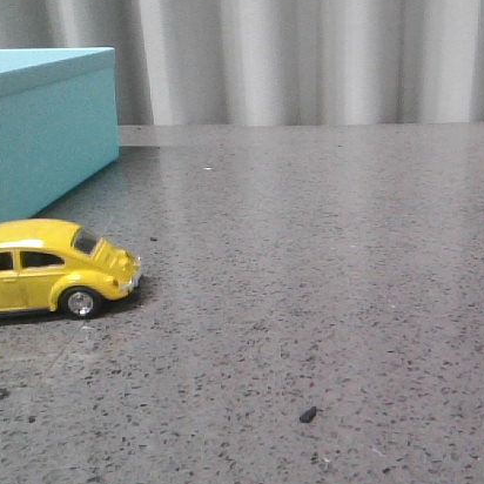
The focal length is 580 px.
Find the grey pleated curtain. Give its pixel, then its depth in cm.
(186, 53), 71.8 cm
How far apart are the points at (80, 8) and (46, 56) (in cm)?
18.3
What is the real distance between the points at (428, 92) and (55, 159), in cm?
47.0
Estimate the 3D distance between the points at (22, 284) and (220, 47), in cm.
58.6
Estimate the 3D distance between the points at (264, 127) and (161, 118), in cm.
13.2
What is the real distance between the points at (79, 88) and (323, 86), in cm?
38.0
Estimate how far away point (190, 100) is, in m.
0.736
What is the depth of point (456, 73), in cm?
69.8
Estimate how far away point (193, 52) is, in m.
0.726
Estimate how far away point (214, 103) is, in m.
0.780
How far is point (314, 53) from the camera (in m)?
0.763
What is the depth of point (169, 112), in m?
0.724
